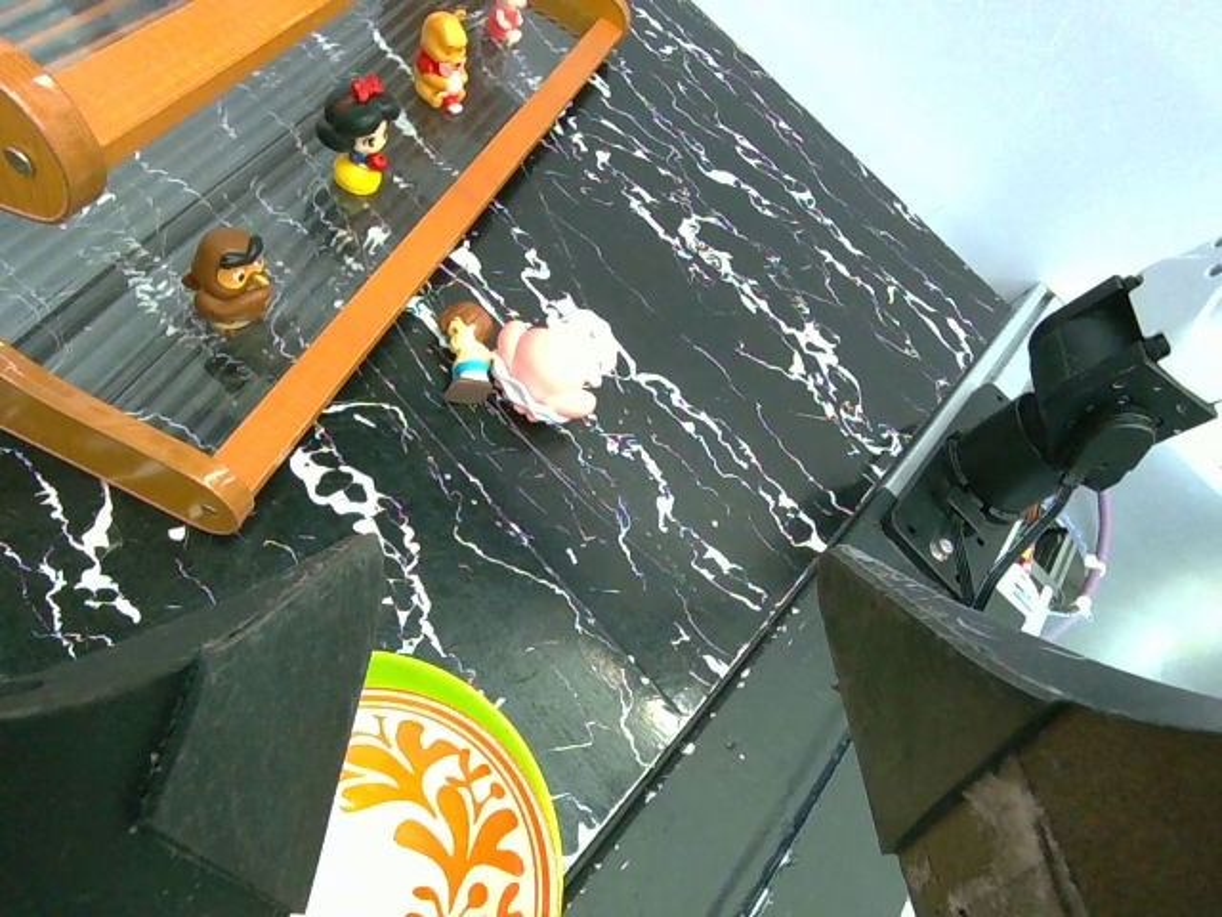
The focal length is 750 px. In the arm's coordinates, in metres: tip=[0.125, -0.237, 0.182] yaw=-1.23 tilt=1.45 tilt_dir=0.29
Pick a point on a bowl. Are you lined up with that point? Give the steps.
Bowl: pixel (449, 803)
Going straight down, the gripper lands at: (466, 702)
Gap right in the image ≈ 0.005 m (measured parallel to the ground, though from here the point appears left of the landing spot)
Gap up in the image ≈ -0.025 m
Image right, in the arm's axes = (cos(yaw), sin(yaw)) = (cos(-1.23), sin(-1.23)) = (0.334, -0.942)
Image up, in the arm's axes = (-sin(yaw), cos(yaw)) = (0.942, 0.334)
Move = gap right · image right + gap up · image up = 0.005 · (0.334, -0.942) + (-0.025) · (0.942, 0.334) = (-0.022, -0.013) m
Goal = tip + move = (0.125, -0.237) + (-0.022, -0.013) = (0.103, -0.250) m
Distance to move = √((-0.022)² + (-0.013)²) = 0.026 m
Lined up (within 0.02 m)? 0.026 ≥ 0.02, so no
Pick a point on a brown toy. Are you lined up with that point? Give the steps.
Brown toy: pixel (230, 277)
Going straight down, the gripper lands at: (466, 702)
Gap right in the image ≈ -0.109 m
Gap up in the image ≈ 0.147 m
Image right, in the arm's axes = (cos(yaw), sin(yaw)) = (cos(-1.23), sin(-1.23)) = (0.334, -0.942)
Image up, in the arm's axes = (-sin(yaw), cos(yaw)) = (0.942, 0.334)
Move = gap right · image right + gap up · image up = -0.109 · (0.334, -0.942) + 0.147 · (0.942, 0.334) = (0.102, 0.152) m
Goal = tip + move = (0.125, -0.237) + (0.102, 0.152) = (0.227, -0.085) m
Distance to move = √(0.102² + 0.152²) = 0.183 m
Lined up (within 0.02 m)? 0.183 ≥ 0.02, so no
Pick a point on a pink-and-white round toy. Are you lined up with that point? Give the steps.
Pink-and-white round toy: pixel (554, 363)
Going straight down, the gripper lands at: (466, 702)
Gap right in the image ≈ 0.030 m
Gap up in the image ≈ 0.171 m
Image right, in the arm's axes = (cos(yaw), sin(yaw)) = (cos(-1.23), sin(-1.23)) = (0.334, -0.942)
Image up, in the arm's axes = (-sin(yaw), cos(yaw)) = (0.942, 0.334)
Move = gap right · image right + gap up · image up = 0.030 · (0.334, -0.942) + 0.171 · (0.942, 0.334) = (0.171, 0.029) m
Goal = tip + move = (0.125, -0.237) + (0.171, 0.029) = (0.296, -0.208) m
Distance to move = √(0.171² + 0.029²) = 0.173 m
Lined up (within 0.02 m)? 0.173 ≥ 0.02, so no
